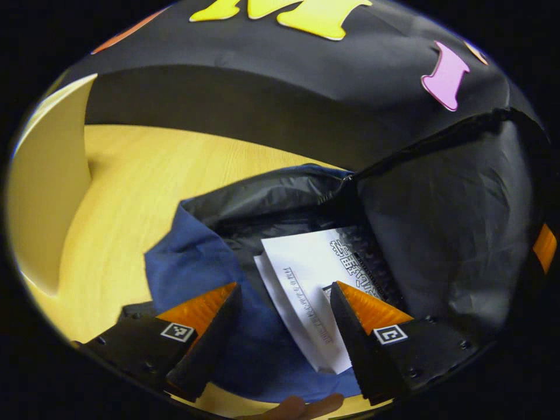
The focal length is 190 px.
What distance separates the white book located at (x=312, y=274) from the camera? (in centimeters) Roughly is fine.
Estimated at 14 cm.
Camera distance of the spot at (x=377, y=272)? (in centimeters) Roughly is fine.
The camera is 15 cm from the spot at (x=377, y=272).
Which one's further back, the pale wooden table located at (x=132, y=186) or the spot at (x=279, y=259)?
It's the pale wooden table located at (x=132, y=186).
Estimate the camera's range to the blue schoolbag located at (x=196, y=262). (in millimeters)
The depth is 136 mm.
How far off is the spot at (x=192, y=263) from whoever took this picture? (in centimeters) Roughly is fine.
13 cm, roughly.
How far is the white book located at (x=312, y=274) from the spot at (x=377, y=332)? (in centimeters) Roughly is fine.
Best guess: 8 cm.
